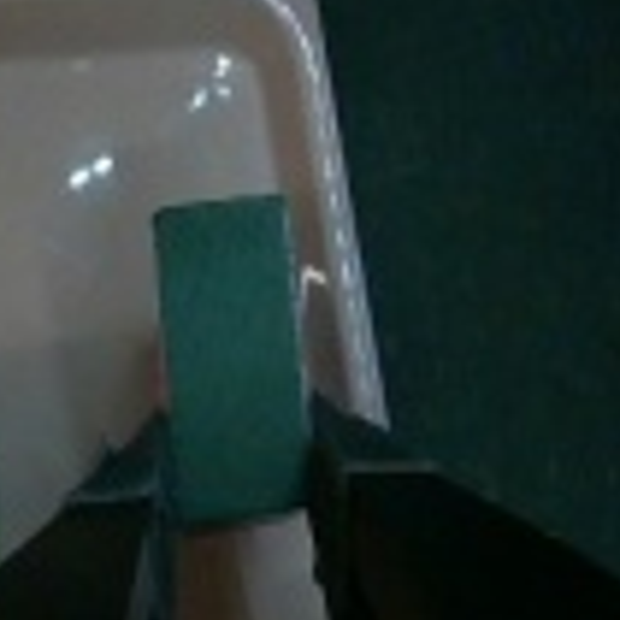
distance from camera to the point at (469, 422) ... 7 inches
the point at (404, 197) depth value ... 8 inches
Euclidean distance the point at (386, 174) to the point at (487, 239) ... 1 inch
